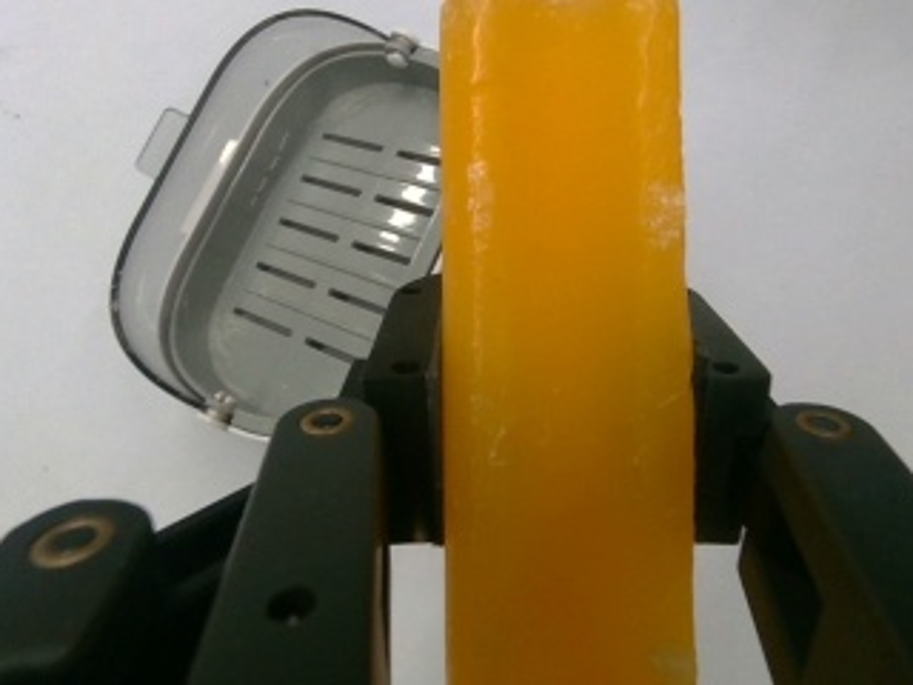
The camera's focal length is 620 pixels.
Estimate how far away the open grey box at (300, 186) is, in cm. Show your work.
Physical size ≈ 12.6 cm
Opposite edges: (157, 381), (408, 41)
Size in pixels = sqrt((408 - 157)^2 + (381 - 41)^2) = 423 px
Depth = focal length * physical size / size in pixels = 620 * 12.6 / 423 = 18.5 cm
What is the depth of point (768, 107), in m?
0.229
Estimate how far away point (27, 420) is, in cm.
22.5
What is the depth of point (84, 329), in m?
0.230
